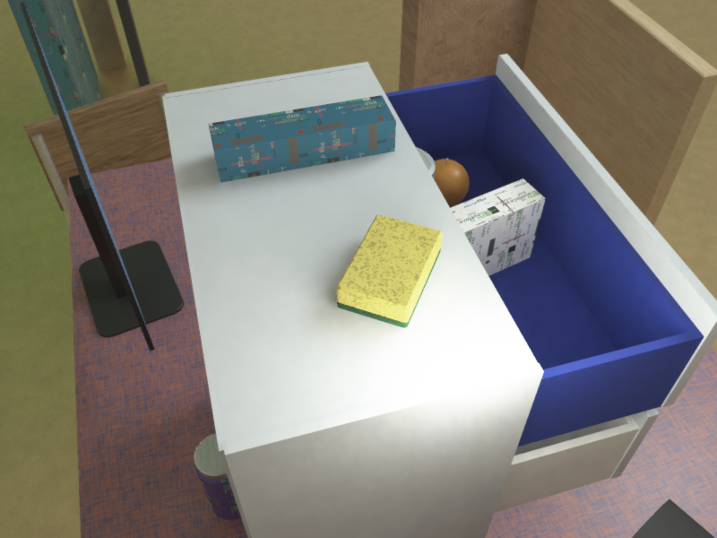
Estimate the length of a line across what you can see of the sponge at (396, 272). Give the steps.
True size ~ 6.2 cm
Edge pixels: (355, 254), (425, 285)
Apparent size = sqrt((425 - 355)**2 + (285 - 254)**2) = 77 px
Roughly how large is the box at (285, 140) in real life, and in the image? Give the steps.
True size ~ 17.6 cm
Edge pixels: (214, 153), (395, 120)
Apparent size = sqrt((395 - 214)**2 + (153 - 120)**2) = 184 px
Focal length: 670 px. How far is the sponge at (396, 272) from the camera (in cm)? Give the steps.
Depth = focal length * true size / apparent size = 670 * 6.2 / 77 = 53.9 cm
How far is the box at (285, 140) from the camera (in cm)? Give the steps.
Depth = focal length * true size / apparent size = 670 * 17.6 / 184 = 64.1 cm
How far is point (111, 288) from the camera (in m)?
1.35
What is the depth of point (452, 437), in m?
0.53
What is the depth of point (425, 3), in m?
2.20
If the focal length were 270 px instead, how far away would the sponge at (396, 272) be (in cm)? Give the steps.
Depth = focal length * true size / apparent size = 270 * 6.2 / 77 = 21.7 cm
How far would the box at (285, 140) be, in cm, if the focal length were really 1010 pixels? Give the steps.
Depth = focal length * true size / apparent size = 1010 * 17.6 / 184 = 96.6 cm
